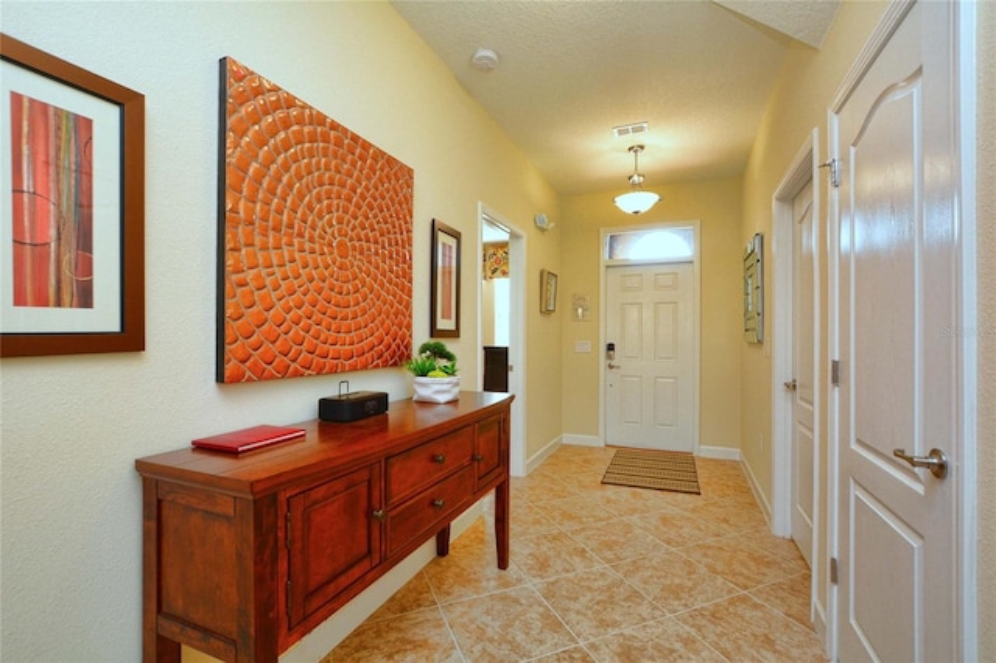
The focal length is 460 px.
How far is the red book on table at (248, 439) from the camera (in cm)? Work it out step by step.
Edges: (199, 449), (299, 427)
Physical span: about 28.8 cm
Apparent span = sqrt((299 - 199)^2 + (449 - 427)^2) = 102 px
Depth = focal length * physical span / apparent span = 460 * 28.8 / 102 = 129.9 cm
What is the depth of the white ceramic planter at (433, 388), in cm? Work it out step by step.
Edges: (413, 390), (460, 389)
Physical span: about 21.0 cm
Apparent span = sqrt((460 - 413)^2 + (390 - 389)^2) = 47 px
Depth = focal length * physical span / apparent span = 460 * 21.0 / 47 = 205.5 cm
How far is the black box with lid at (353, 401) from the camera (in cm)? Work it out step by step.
Edges: (317, 402), (389, 402)
Physical span: about 25.5 cm
Apparent span = 389 - 317 = 72 px
Depth = focal length * physical span / apparent span = 460 * 25.5 / 72 = 162.9 cm
